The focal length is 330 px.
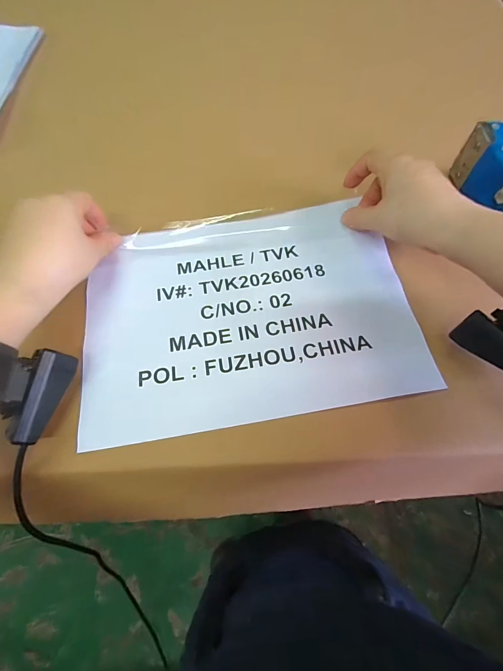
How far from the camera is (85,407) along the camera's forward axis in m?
0.267

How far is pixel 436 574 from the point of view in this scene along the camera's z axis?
1116mm

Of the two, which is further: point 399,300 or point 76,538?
point 76,538

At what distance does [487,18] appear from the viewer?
0.513 meters

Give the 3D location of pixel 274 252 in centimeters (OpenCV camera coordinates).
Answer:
(2.3, -8.4, 33.2)

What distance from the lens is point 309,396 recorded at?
26.8cm

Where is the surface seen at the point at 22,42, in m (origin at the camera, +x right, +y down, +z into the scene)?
(-0.356, -0.457, 0.509)

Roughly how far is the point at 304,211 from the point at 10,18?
2.185 feet

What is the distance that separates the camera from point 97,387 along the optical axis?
0.274 meters

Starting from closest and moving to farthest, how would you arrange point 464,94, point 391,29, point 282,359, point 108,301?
point 282,359 < point 108,301 < point 464,94 < point 391,29

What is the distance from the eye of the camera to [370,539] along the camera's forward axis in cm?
114.8

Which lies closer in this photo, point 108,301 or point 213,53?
point 108,301

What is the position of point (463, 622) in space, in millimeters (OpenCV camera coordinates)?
(635, 860, 980)

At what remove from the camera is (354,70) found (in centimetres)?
66.1

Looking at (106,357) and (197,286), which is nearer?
(106,357)

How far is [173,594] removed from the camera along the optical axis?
1.153m

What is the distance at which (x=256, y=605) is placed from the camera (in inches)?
12.96

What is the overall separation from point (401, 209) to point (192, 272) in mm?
194

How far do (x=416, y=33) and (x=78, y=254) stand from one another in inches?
28.48

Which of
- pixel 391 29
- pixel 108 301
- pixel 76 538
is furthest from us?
pixel 76 538

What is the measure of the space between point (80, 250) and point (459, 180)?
0.384 metres

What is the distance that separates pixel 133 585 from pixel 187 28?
5.209ft
